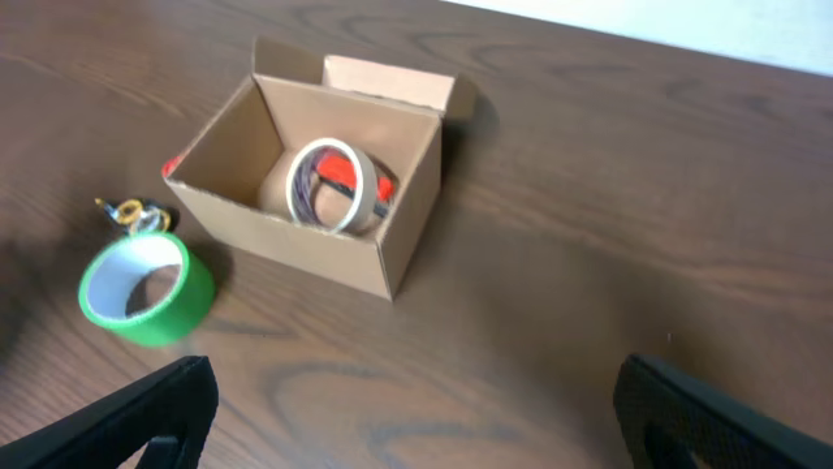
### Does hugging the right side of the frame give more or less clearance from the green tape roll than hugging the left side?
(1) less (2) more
(2)

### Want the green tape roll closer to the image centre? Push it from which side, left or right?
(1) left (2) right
(1)

